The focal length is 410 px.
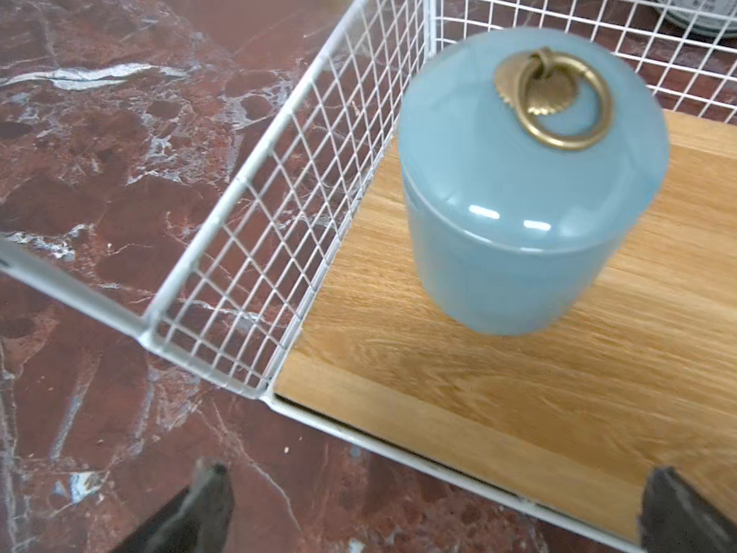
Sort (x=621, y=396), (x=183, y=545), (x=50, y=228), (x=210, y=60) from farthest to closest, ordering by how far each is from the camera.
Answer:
(x=210, y=60)
(x=50, y=228)
(x=621, y=396)
(x=183, y=545)

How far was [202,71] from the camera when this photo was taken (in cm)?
27.3

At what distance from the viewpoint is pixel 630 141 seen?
0.300 feet

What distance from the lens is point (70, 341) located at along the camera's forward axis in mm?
210

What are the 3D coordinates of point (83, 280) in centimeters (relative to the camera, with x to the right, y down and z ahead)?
(-13.2, 0.0, 22.3)

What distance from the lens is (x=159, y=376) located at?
0.645 feet

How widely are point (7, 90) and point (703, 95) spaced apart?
0.420 meters

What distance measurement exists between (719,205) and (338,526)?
208 millimetres

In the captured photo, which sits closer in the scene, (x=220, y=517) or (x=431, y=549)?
(x=220, y=517)

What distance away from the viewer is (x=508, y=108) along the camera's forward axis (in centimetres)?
9.5

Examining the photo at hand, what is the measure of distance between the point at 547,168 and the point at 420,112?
3.7cm

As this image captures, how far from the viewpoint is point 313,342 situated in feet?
0.582

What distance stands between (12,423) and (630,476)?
0.800 ft

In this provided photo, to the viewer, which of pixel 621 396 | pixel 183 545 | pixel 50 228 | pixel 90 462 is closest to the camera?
pixel 183 545

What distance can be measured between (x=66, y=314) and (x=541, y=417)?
21.4 centimetres

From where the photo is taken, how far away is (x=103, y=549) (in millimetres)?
173

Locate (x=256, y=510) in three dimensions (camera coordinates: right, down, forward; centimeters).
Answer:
(-4.0, 8.0, 16.8)

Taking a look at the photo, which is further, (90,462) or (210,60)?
(210,60)

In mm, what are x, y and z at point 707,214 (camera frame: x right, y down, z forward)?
(157, -26, 167)

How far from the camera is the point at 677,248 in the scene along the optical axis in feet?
0.536

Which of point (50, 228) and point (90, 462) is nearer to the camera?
point (90, 462)

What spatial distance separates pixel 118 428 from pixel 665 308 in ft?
0.751

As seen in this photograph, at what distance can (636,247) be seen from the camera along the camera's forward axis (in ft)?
0.547
